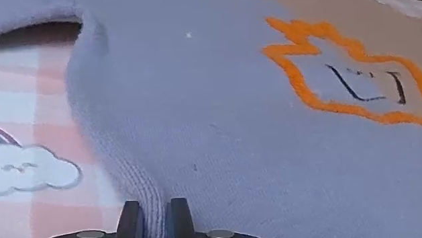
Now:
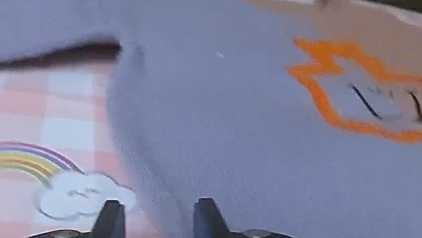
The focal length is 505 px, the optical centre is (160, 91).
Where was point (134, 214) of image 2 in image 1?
[74, 189]
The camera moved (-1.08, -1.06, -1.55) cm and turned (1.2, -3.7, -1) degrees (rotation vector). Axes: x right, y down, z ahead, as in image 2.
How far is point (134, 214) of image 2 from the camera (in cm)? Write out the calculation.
In image 1: (74, 189)
Lens distortion: small
With the camera's turn undone = (74, 189) rotated by (-1.2, 3.7, 1) degrees = (105, 198)
Shift in x = 105 − 134 = -29 px
Pixels from centre = 105 − 160 = -55 px
Depth = (focal length × move right − pixels from centre × move ahead) ÷ shift = (505 × (-1.08) − (-55) × (-1.55)) ÷ (-29) = (-545.4 − 85.25) ÷ (-29) = -630.65 ÷ (-29) = 21.7 cm
